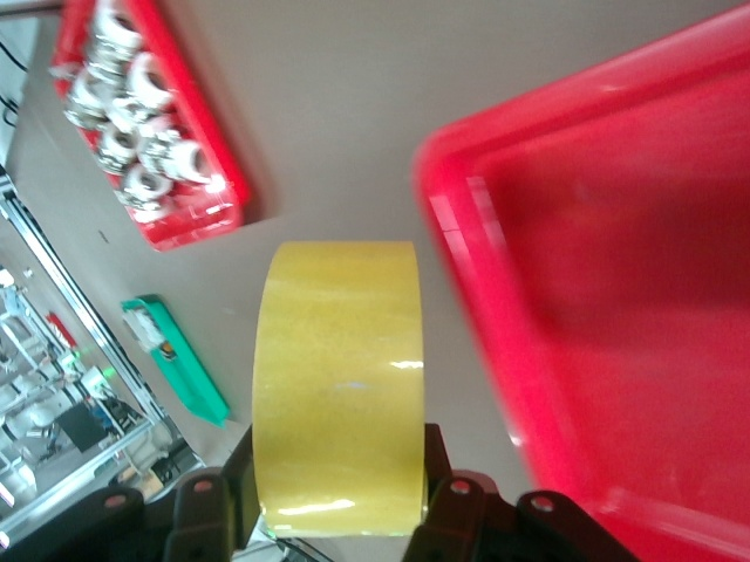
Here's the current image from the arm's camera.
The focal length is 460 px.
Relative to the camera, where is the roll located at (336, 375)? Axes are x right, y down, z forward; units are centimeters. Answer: -1.2, 2.6, 13.0
